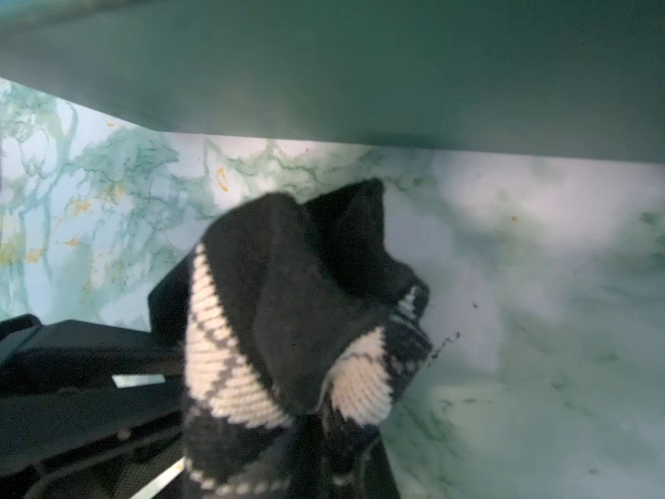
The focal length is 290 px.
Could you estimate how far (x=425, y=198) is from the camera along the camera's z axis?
0.100 meters

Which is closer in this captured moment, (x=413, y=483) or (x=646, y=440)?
(x=646, y=440)

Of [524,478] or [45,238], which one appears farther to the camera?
[45,238]

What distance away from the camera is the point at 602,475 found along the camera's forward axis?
7.7cm

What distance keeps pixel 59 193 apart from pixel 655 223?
1.020ft

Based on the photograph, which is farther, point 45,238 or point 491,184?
point 45,238

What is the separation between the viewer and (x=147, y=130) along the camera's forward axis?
0.553 ft

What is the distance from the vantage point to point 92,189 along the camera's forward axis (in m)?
0.191

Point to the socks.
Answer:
(277, 332)

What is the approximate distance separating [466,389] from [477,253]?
0.132 ft

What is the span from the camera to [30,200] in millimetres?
227

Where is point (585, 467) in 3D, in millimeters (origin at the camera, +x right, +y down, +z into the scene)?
(68, 55, 79)

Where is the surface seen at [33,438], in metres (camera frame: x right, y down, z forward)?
(-0.071, 0.042, 0.071)

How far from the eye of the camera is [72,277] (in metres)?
0.197

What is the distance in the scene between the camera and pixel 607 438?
0.254 ft

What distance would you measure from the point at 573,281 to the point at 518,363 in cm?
2.7

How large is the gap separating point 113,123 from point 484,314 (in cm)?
22.7

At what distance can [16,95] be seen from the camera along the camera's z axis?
246 millimetres
